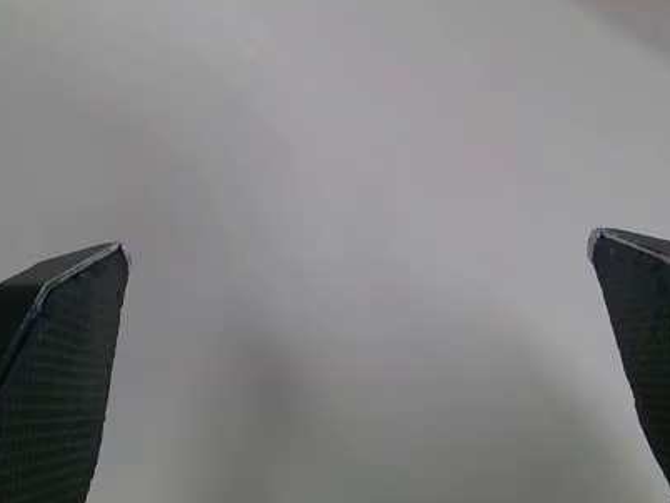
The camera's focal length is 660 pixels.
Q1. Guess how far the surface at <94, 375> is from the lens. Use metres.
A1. 0.086 m.

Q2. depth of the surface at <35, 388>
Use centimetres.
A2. 6.8 cm.

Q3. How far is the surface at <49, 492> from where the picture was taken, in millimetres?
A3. 71 mm.

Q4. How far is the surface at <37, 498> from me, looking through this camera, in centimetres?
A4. 6.8 cm.

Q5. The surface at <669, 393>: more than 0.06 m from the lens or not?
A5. Yep.

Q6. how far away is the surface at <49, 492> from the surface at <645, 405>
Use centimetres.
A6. 7.6 cm.

